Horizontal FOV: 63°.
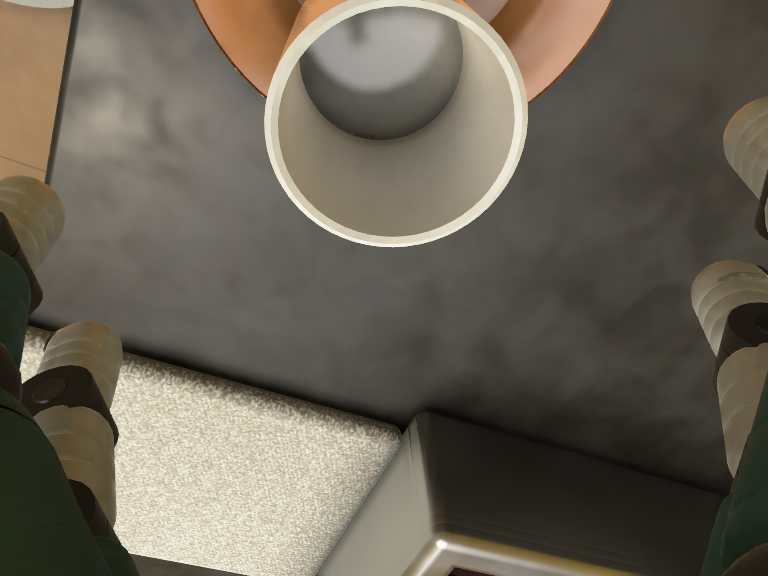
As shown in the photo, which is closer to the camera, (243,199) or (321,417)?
(243,199)

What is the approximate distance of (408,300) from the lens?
360 millimetres

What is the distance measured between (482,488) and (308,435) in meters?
0.111

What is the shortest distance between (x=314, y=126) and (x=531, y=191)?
12.9 centimetres

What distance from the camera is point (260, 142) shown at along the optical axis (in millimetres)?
302

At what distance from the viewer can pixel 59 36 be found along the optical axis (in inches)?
43.35

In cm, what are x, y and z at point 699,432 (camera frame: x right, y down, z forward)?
(22.2, 10.2, 44.0)

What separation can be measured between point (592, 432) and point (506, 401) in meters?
0.072

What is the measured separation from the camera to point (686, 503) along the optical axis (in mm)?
443

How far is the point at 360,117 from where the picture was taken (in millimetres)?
272

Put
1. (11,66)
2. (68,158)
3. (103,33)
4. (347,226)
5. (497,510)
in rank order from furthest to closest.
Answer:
(11,66) → (497,510) → (68,158) → (103,33) → (347,226)

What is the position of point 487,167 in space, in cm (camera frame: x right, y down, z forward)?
(3.5, -4.1, 21.0)

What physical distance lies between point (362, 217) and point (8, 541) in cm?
17.5

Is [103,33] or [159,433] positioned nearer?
[103,33]

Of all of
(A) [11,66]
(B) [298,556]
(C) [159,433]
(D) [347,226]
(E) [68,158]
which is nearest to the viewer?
(D) [347,226]

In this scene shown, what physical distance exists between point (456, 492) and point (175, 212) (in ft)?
0.715

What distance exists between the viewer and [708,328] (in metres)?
0.132

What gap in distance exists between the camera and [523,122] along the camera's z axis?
0.189m

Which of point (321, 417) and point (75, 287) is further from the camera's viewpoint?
point (321, 417)

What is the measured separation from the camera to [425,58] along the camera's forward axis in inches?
10.23

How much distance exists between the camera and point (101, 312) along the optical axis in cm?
35.2

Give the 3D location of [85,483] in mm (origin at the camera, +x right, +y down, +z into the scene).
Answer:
(-50, 33, 105)

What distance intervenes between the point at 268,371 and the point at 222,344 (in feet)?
0.110
